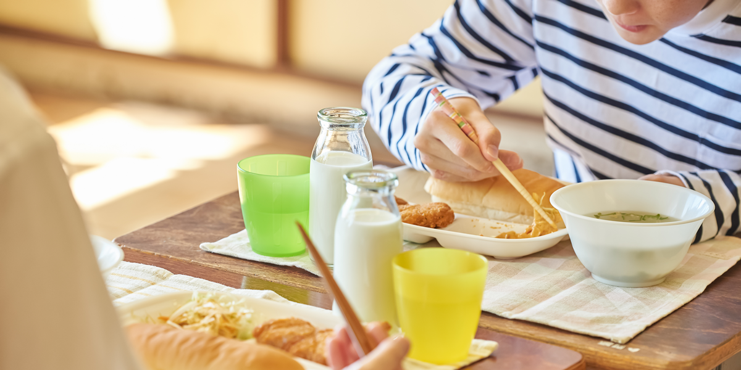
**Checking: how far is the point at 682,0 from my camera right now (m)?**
Its depth is about 0.997 m.

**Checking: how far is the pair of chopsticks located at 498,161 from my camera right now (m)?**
Its depth is about 1.005 m.

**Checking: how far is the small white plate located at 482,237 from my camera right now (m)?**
Its depth is about 0.940 m.

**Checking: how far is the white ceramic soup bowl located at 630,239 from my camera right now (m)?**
Its depth is about 0.874 m.

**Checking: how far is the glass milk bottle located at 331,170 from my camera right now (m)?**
Its depth is about 0.888 m.

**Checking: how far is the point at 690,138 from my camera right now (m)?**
Its depth is about 1.188 m.

